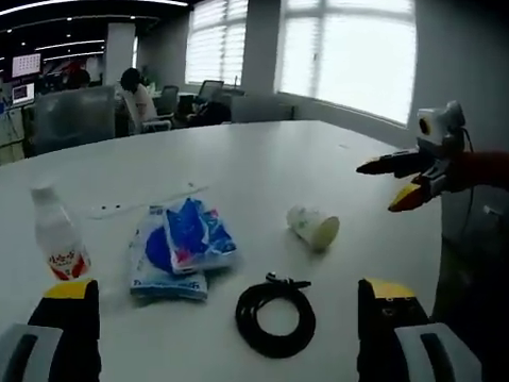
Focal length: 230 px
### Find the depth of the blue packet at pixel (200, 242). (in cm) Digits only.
33.2

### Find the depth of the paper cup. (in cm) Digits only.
37.2

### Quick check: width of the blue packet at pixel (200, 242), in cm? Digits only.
9.9

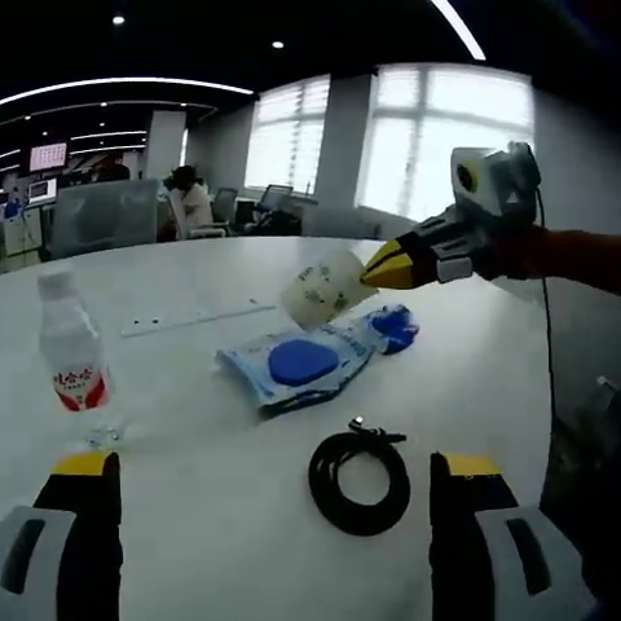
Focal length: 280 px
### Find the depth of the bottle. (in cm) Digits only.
15.7

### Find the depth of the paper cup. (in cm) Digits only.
26.8

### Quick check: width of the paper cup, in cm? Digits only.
5.8

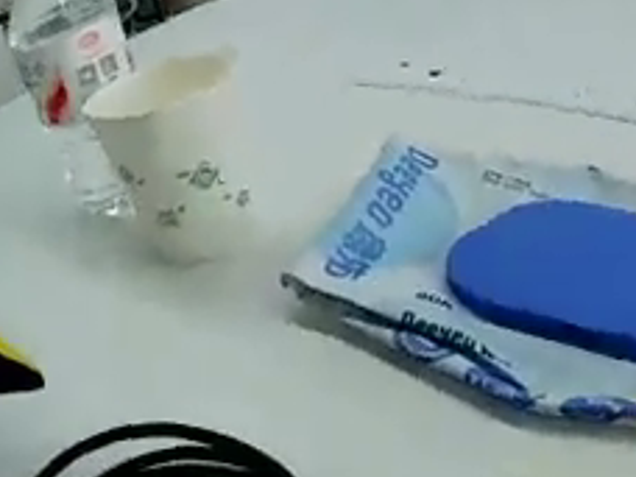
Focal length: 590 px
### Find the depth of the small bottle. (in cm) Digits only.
25.9

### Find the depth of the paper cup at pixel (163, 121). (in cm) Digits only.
23.3

